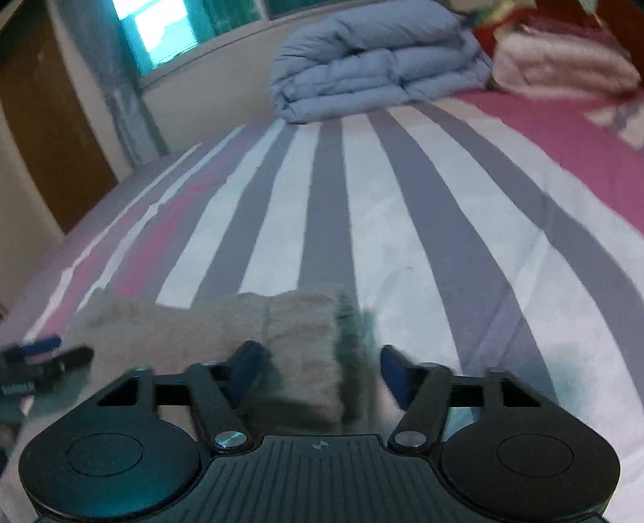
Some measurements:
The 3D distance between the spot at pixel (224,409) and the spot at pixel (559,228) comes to 25.2 cm.
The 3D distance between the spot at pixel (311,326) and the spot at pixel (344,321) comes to 1.7 cm.
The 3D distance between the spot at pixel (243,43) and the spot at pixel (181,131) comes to 60.3 cm.
